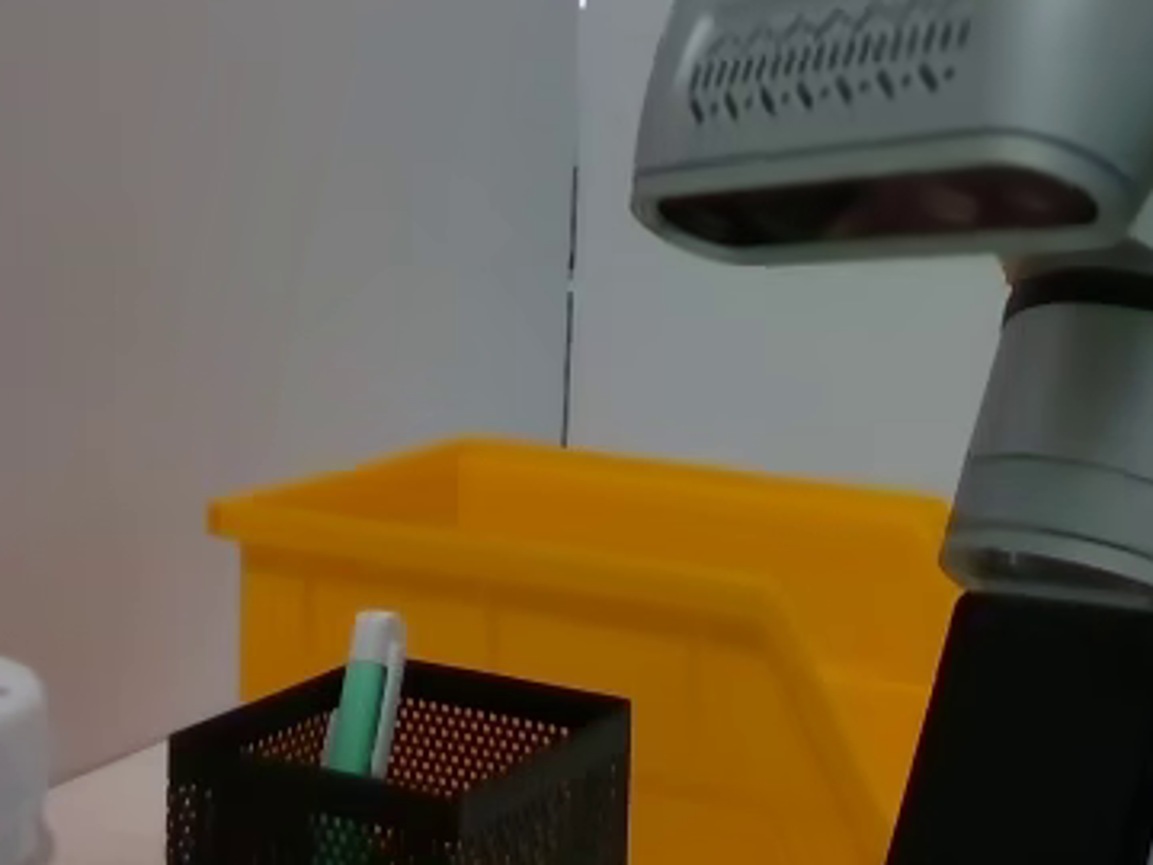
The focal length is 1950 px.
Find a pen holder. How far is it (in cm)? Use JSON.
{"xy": [414, 828], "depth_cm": 37.5}
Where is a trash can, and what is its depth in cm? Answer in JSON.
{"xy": [670, 616], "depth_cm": 51.5}
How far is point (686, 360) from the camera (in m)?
0.98
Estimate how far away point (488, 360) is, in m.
0.93
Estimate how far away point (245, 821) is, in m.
0.39
